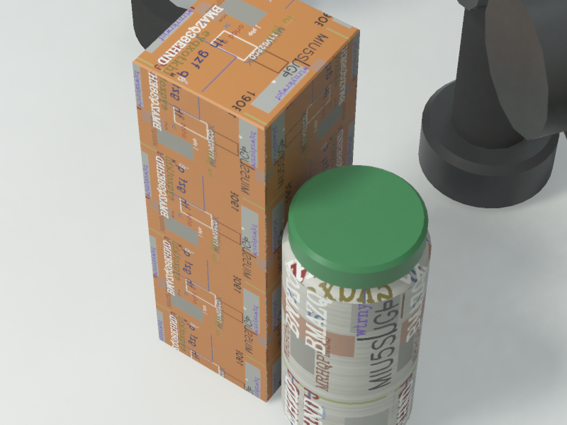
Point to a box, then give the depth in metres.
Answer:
(237,168), 0.683 metres

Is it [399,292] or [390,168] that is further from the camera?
[390,168]

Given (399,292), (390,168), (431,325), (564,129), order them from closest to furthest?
(564,129) < (399,292) < (431,325) < (390,168)

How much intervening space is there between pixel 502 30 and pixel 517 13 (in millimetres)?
18

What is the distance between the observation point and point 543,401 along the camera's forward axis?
81.2cm

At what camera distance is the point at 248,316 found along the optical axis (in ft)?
2.500

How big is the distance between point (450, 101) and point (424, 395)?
175mm

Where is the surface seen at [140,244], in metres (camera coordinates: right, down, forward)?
(-0.077, 0.017, 0.874)

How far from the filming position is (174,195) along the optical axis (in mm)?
729

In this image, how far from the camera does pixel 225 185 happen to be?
69.8cm

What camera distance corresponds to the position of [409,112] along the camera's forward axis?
93.7 centimetres

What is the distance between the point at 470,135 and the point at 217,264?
0.192 meters

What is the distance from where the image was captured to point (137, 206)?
89.1 centimetres

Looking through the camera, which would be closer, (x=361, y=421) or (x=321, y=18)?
(x=321, y=18)

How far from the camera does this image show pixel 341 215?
0.695 m

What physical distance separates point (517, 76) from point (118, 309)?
325 mm

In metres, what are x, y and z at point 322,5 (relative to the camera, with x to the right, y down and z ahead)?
(0.024, -0.127, 0.994)

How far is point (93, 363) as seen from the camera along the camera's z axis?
82.5 centimetres
